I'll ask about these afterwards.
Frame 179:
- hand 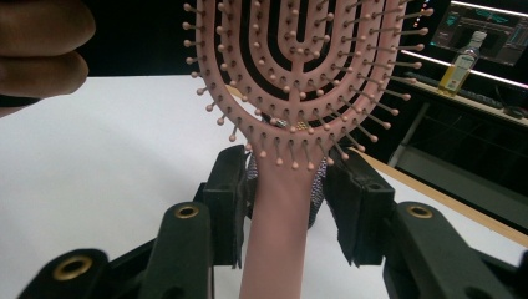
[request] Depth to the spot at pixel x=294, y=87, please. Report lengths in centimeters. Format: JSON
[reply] {"result_cm": 8.3}
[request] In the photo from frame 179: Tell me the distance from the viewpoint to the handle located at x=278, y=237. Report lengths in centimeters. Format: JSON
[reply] {"result_cm": 8.7}
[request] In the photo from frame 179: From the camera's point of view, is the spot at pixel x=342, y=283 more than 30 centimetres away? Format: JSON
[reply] {"result": false}
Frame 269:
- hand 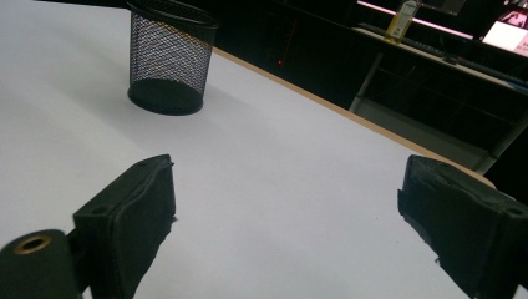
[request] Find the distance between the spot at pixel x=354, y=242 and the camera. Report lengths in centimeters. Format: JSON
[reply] {"result_cm": 20.9}
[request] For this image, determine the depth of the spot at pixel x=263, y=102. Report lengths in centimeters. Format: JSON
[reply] {"result_cm": 39.1}
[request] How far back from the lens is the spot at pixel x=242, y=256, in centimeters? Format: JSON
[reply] {"result_cm": 17.2}
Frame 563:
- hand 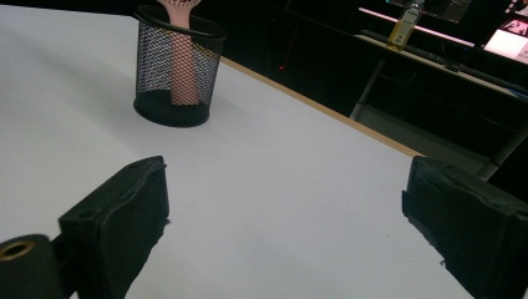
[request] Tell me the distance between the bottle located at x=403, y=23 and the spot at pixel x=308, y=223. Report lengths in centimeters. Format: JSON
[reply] {"result_cm": 120.7}
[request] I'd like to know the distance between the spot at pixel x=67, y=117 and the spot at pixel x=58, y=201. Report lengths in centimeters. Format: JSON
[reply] {"result_cm": 10.7}
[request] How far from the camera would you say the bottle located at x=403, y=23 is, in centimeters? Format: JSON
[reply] {"result_cm": 112.2}
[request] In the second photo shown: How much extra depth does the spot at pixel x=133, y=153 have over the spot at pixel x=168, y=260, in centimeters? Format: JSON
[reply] {"result_cm": 6.7}
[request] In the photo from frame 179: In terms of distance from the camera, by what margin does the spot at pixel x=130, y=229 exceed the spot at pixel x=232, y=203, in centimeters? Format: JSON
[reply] {"result_cm": 13.8}
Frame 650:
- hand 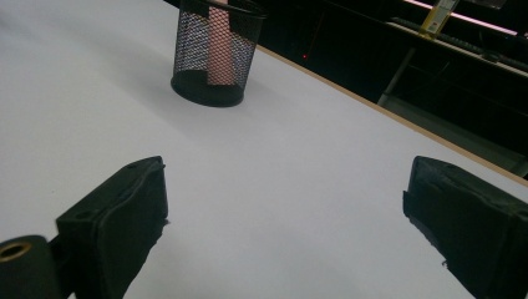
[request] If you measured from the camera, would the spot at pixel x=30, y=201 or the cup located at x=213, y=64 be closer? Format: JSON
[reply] {"result": "spot at pixel x=30, y=201"}
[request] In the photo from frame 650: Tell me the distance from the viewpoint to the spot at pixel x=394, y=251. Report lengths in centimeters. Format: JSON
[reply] {"result_cm": 19.0}
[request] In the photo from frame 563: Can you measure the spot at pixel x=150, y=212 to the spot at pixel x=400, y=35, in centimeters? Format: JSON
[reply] {"result_cm": 132.7}
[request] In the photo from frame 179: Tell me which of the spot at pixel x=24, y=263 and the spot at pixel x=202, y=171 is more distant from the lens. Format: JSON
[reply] {"result": "spot at pixel x=202, y=171"}
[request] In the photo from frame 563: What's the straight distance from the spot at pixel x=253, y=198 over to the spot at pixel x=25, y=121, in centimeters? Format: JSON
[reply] {"result_cm": 20.1}
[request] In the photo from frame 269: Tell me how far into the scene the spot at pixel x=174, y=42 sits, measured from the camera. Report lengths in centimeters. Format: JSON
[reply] {"result_cm": 25.2}
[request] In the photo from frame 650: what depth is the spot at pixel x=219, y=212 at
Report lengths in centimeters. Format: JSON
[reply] {"result_cm": 17.6}
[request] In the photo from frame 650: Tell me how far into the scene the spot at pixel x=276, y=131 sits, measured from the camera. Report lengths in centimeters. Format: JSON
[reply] {"result_cm": 28.2}
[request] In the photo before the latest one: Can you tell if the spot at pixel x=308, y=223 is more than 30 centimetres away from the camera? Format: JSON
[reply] {"result": false}
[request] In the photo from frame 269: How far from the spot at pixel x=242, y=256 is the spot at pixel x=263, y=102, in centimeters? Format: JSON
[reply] {"result_cm": 25.8}
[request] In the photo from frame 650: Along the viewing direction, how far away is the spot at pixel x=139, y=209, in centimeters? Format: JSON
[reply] {"result_cm": 6.9}
